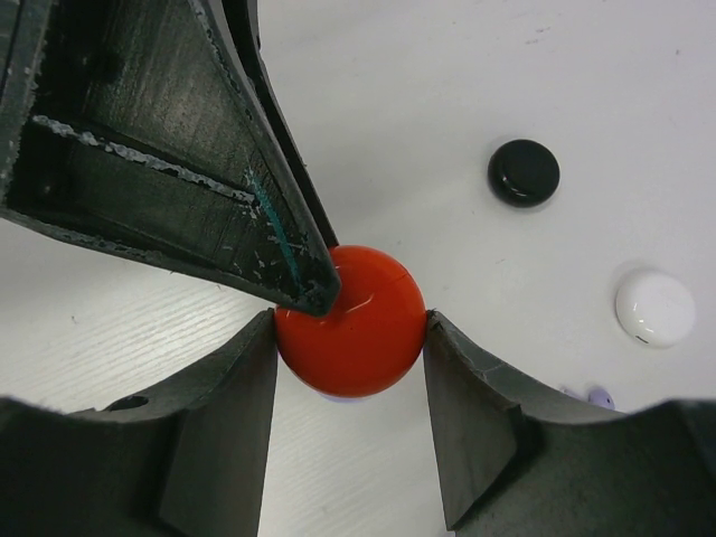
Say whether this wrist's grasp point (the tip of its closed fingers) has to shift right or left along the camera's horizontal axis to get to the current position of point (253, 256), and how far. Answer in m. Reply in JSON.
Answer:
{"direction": "left", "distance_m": 0.026}

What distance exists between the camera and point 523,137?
0.323m

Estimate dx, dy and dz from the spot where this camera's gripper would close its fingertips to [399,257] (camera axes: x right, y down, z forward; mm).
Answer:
(30, -25, 145)

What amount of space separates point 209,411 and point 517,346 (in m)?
0.247

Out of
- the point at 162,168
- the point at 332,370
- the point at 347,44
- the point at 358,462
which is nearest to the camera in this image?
the point at 162,168

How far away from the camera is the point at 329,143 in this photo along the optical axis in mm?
310

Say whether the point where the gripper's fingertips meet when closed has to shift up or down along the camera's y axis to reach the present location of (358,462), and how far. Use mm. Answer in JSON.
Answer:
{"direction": "down", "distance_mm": 99}

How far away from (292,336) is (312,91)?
242 mm

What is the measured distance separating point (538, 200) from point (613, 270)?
0.073 metres

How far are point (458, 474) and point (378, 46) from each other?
0.319m

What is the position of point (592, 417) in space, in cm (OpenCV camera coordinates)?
(3.2, 2.0, 6.0)

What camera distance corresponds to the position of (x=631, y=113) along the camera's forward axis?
334 millimetres

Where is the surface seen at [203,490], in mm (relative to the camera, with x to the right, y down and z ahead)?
(-26, 37, 73)

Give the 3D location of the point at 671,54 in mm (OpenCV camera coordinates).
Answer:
(254, -175, 350)

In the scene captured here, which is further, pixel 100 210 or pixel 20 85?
pixel 100 210

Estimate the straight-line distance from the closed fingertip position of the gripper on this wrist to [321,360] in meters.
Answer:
0.022

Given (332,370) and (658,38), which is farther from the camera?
(658,38)

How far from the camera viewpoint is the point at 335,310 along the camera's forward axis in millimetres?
131

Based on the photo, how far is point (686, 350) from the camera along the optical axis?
291 millimetres

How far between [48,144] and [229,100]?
0.040m

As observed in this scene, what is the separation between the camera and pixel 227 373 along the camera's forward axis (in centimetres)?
9.0

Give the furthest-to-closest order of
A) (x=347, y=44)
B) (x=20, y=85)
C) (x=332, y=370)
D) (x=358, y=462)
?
(x=347, y=44)
(x=358, y=462)
(x=332, y=370)
(x=20, y=85)

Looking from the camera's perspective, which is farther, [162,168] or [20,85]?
[162,168]

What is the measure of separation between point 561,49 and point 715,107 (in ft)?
0.422

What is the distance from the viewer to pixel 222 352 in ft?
0.341

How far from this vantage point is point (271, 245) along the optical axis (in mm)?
116

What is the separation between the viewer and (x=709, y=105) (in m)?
0.340
